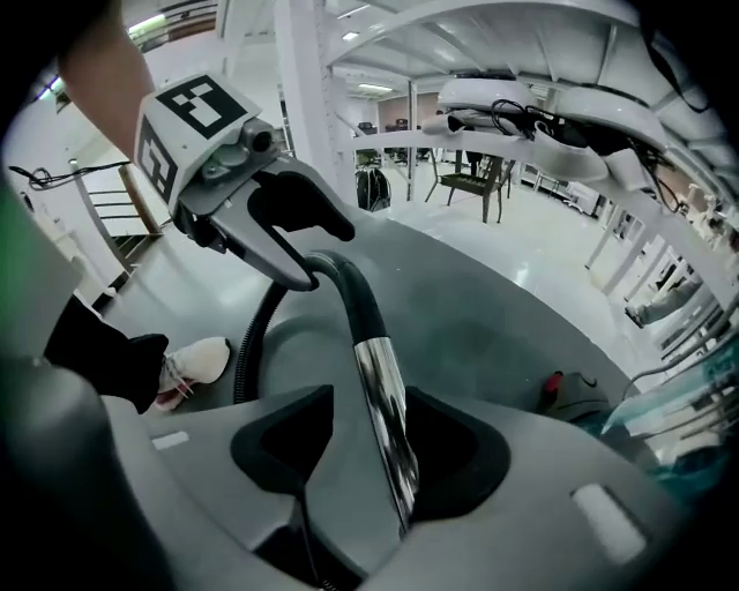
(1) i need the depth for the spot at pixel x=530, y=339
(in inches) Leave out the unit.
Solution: 11.1
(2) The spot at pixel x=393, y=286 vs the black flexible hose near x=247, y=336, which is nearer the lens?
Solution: black flexible hose near x=247, y=336
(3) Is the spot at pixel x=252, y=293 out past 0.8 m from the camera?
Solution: No.
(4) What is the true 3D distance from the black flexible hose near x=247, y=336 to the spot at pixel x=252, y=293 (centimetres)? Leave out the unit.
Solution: 17.4
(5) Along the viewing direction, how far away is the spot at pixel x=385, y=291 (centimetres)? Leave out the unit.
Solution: 39.7
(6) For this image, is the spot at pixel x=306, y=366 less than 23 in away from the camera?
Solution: Yes.
